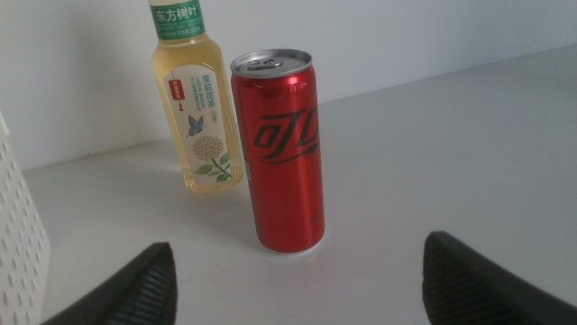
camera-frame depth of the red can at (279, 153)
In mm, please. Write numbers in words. Two hundred sixty-eight millimetres
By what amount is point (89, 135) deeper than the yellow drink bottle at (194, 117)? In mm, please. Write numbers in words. One hundred thirty-two millimetres
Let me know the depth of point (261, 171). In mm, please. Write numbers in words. Two hundred eighty-two millimetres
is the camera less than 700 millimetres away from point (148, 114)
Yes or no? Yes
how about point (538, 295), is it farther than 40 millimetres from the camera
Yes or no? Yes
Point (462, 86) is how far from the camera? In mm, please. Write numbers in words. Five hundred ninety-five millimetres
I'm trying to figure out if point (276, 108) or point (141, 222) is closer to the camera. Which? Point (276, 108)
